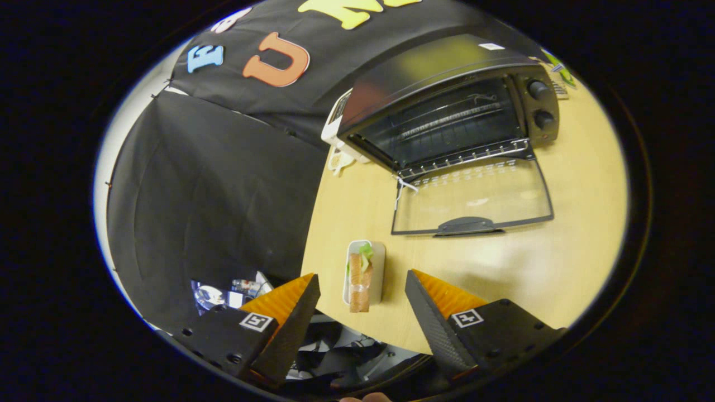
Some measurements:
Depth to point 304,89, please.
=> 57.0 cm
depth of point 402,267
=> 32.0 cm
Okay, point 249,106 versus point 428,292: which one's closer to the camera?
=> point 428,292
Give the 3D distance separating point 428,292 and point 402,267.
=> 23.3 cm
